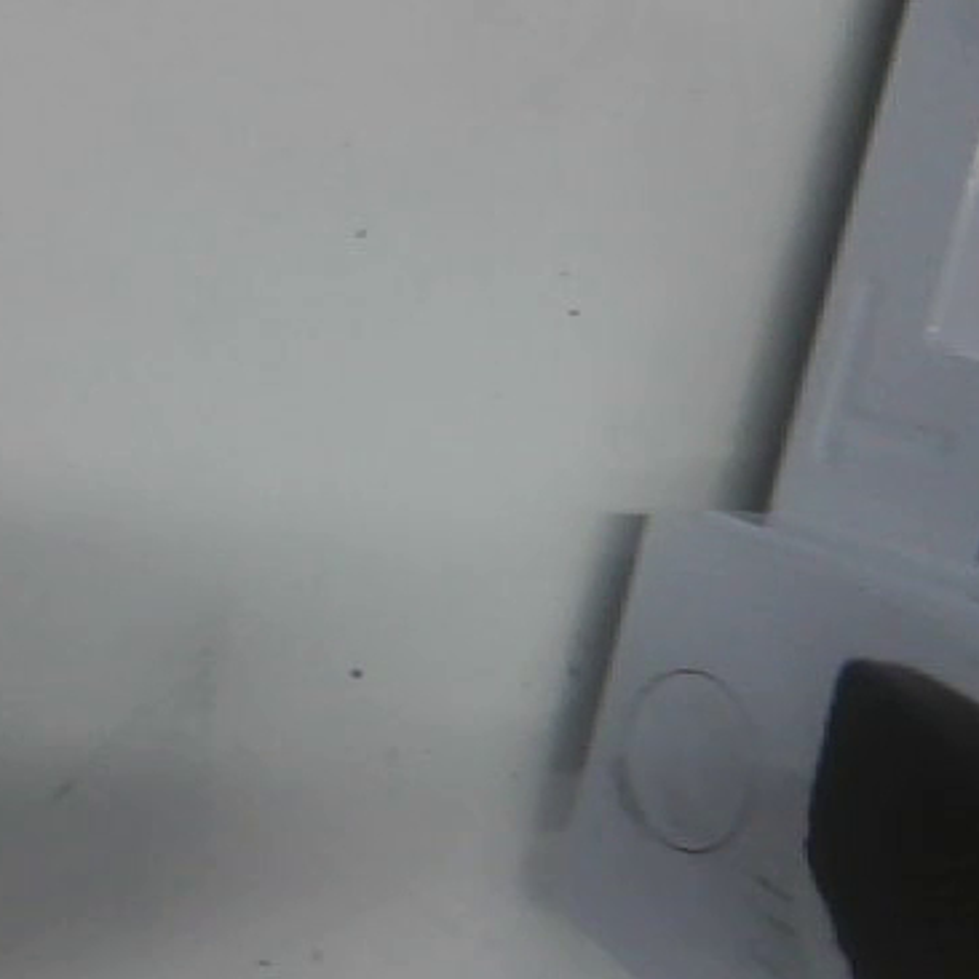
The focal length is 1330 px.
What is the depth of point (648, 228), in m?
0.301
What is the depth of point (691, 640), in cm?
27.9
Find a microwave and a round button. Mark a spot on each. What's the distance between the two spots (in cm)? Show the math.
Microwave: pixel (865, 830), depth ≈ 11.3 cm
Round button: pixel (686, 763), depth ≈ 27.5 cm
Difference in the image plane ≈ 4.8 cm
Depth difference = 27.5 − 11.3 = 16.2 cm
Total distance = √(difference in the image plane² + depth difference²) = √(4.8² + 16.2²) = 16.9 cm
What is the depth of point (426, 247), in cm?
27.8
